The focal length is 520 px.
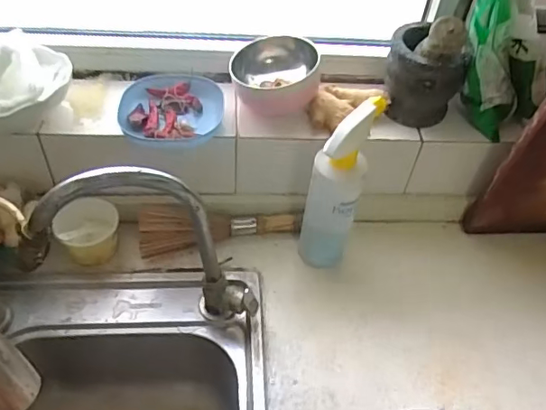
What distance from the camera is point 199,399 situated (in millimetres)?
743

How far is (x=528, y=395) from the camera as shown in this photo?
638 mm

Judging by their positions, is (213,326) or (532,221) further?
(532,221)

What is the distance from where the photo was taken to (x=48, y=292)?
697 mm

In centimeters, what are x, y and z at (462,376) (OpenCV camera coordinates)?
(23.5, 21.2, 64.7)

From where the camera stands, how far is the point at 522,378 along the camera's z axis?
0.655 meters

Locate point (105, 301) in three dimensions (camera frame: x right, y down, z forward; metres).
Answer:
(-0.224, 0.128, 0.697)

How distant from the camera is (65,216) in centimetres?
70.8

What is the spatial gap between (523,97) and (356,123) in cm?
29.9

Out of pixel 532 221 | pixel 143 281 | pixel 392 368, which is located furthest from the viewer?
pixel 532 221

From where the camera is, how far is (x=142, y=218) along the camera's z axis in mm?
712

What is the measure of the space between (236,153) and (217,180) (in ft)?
0.169

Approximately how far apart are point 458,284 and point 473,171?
0.558ft

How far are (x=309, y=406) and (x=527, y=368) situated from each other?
290mm

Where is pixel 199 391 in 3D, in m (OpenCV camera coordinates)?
(-0.103, 0.263, 0.739)

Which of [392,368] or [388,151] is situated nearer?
[392,368]

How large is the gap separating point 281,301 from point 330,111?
26.3cm

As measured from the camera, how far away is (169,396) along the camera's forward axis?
748 millimetres

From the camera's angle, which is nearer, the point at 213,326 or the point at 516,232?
the point at 213,326

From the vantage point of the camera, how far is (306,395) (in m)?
0.614

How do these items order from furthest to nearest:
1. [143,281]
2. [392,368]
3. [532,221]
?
[532,221], [143,281], [392,368]

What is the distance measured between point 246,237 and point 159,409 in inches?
10.86

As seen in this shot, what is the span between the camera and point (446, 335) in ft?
2.253
